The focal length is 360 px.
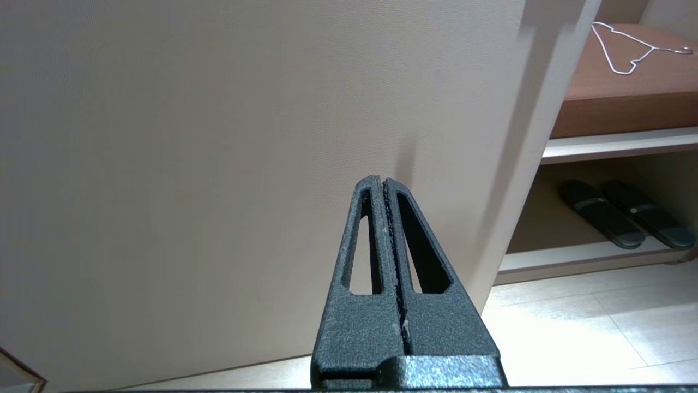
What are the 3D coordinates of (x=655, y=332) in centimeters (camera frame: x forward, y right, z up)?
(85.7, 74.4, -32.2)

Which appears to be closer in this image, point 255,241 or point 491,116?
point 491,116

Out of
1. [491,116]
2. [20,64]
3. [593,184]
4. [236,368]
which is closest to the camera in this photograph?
[20,64]

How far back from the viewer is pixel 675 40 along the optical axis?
0.902m

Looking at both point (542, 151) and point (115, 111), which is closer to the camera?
point (115, 111)

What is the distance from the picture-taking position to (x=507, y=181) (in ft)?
1.891

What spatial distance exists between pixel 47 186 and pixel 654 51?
121.9 centimetres

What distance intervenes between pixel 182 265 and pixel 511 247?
0.817m

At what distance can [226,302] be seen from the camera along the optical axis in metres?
0.654

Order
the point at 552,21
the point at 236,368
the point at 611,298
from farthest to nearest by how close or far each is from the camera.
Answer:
the point at 611,298 > the point at 236,368 > the point at 552,21

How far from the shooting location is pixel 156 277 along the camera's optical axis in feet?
1.911

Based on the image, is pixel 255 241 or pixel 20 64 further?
pixel 255 241

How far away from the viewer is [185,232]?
20.89 inches

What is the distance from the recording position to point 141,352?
71.6 cm

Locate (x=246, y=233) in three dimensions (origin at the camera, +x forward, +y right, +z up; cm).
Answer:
(55.2, -16.2, -5.2)

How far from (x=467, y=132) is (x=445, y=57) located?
0.119 meters

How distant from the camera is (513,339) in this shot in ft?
2.759

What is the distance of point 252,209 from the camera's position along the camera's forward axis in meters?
0.523

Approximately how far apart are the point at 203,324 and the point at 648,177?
4.200 feet

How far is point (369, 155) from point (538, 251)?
2.313 ft

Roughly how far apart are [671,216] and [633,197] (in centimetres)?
10.0

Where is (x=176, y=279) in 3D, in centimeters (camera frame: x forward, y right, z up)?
(59.2, -29.1, -13.2)

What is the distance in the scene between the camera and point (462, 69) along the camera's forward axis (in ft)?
1.430
